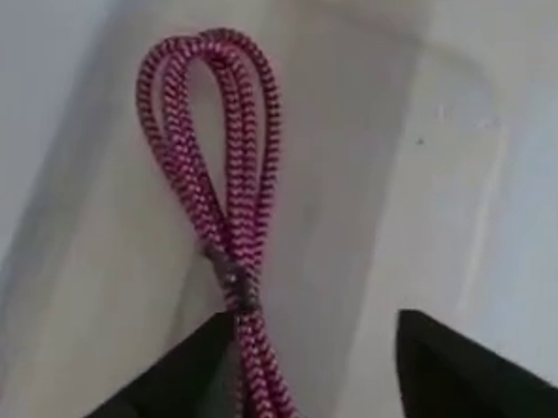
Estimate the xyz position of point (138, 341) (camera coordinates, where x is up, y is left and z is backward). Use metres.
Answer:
(-0.031, 0.033, -0.142)

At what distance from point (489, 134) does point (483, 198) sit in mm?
18

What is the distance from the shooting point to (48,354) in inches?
5.47

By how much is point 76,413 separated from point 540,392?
104 millimetres

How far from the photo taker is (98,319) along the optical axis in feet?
0.465

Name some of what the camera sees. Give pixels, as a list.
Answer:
- dark red cable (227, 285)

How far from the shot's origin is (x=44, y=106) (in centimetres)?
14.9

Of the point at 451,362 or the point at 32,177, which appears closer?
the point at 451,362

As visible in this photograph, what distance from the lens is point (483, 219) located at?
0.162 metres

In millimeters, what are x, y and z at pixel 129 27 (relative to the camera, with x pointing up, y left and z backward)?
(46, 38, -156)

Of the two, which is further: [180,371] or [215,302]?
[215,302]

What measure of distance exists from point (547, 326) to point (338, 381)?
2.27 inches

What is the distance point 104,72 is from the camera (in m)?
0.153

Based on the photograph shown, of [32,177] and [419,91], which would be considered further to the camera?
[419,91]

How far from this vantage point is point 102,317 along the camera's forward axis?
0.466ft

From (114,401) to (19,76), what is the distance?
107mm

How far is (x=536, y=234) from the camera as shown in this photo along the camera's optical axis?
0.163 meters

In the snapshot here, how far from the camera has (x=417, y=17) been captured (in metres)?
0.170
